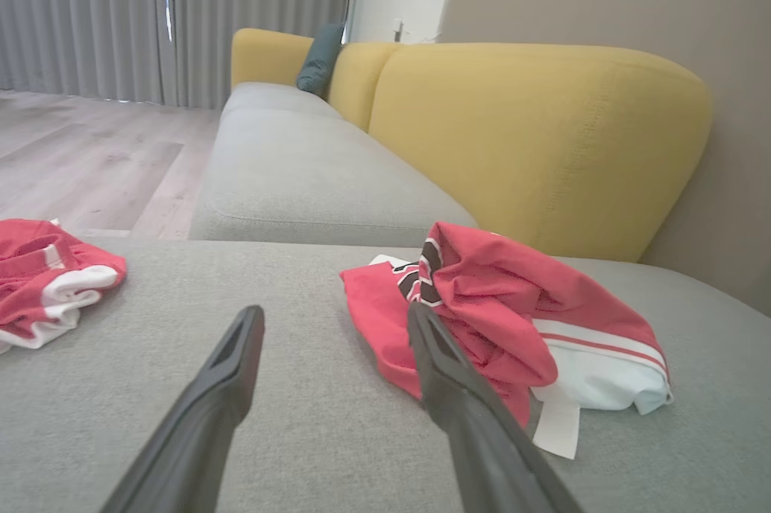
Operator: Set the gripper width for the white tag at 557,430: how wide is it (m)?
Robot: 0.028m
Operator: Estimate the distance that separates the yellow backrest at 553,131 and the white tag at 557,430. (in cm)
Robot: 57.5cm
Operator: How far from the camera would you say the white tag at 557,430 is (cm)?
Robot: 24.6cm
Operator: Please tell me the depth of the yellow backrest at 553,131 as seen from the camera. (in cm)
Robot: 62.3cm
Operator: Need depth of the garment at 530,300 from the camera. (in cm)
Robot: 23.6cm
